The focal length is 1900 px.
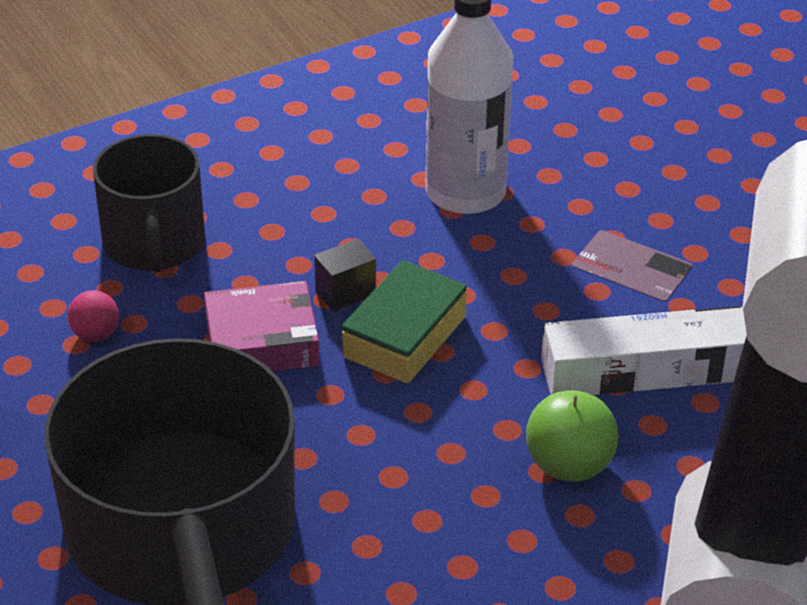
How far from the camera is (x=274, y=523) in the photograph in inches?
51.33

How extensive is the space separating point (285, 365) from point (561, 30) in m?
0.53

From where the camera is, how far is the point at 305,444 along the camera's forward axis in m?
1.42

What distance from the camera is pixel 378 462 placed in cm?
140.3

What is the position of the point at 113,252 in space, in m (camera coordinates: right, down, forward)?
(-0.238, -0.041, 1.564)

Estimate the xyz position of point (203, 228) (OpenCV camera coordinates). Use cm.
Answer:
(-16.7, -6.2, 158.2)

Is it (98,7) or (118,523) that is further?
(98,7)

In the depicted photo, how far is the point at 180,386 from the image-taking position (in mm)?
1388

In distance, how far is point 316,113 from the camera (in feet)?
5.67

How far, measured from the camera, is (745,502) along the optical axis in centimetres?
108.4

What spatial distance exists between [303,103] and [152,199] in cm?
26.9

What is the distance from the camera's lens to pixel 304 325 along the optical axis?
4.836 feet

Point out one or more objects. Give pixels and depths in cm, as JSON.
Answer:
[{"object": "block", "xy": [345, 274], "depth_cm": 150.9}]

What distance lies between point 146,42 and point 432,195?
1949mm

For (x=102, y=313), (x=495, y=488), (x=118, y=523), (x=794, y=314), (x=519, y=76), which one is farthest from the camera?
(x=519, y=76)

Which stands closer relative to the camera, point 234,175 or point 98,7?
point 234,175

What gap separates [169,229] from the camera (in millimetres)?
1540

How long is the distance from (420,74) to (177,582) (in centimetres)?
65.7
